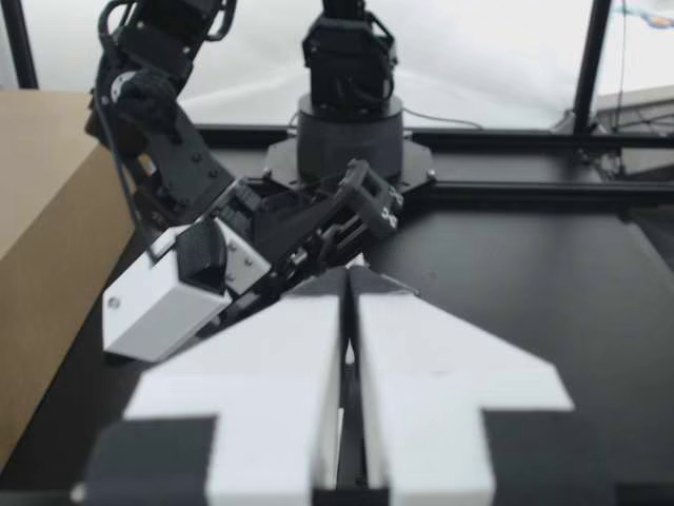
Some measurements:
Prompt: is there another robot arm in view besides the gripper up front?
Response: yes, there's a black arm mounted at the back of the table.

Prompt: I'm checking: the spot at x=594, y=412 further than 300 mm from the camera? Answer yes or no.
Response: yes

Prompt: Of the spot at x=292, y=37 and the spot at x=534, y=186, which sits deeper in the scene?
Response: the spot at x=292, y=37

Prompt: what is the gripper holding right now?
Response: it doesn't appear to be holding anything.

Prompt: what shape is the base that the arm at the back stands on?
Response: it's a round cylinder.

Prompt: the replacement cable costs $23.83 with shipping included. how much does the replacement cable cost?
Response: $23.83

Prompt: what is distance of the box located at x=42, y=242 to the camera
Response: 487 mm

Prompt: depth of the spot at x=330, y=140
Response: 723 mm

